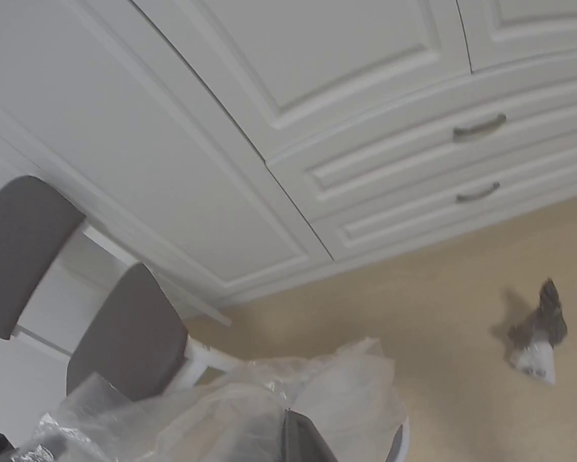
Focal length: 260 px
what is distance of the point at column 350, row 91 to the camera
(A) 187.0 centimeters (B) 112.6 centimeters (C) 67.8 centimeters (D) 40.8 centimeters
D
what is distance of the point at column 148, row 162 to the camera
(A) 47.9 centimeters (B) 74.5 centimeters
A
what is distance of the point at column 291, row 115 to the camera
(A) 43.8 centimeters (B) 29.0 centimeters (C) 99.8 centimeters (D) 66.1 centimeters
A
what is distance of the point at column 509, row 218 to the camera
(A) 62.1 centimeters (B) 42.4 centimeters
A
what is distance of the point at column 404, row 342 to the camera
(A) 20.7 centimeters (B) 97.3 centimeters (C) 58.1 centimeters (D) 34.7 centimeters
C
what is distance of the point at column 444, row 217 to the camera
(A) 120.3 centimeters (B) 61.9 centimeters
B
